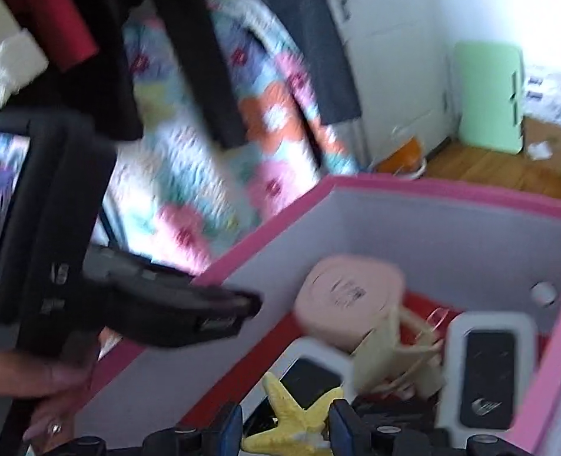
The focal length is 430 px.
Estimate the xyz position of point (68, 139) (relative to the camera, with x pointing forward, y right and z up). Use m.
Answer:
(0.130, -0.068, 0.032)

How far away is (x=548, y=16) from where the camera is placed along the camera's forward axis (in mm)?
1568

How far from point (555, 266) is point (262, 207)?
0.936m

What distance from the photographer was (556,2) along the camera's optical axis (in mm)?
1496

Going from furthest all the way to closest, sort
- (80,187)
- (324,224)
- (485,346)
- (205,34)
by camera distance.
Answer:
(205,34)
(324,224)
(485,346)
(80,187)

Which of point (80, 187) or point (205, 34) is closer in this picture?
point (80, 187)

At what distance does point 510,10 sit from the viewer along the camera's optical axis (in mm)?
1723

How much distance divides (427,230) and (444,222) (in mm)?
17

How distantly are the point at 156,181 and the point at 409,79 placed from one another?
1521 millimetres

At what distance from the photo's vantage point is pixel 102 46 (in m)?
0.640

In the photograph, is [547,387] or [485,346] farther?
[485,346]

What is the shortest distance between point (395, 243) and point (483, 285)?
0.242 ft

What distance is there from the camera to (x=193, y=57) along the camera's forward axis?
926mm

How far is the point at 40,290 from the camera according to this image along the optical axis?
0.140m

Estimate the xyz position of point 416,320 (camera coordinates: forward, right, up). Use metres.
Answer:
(0.243, 0.079, -0.052)

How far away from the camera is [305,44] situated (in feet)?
2.922

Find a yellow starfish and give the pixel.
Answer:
(297, 430)

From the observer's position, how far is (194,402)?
274mm
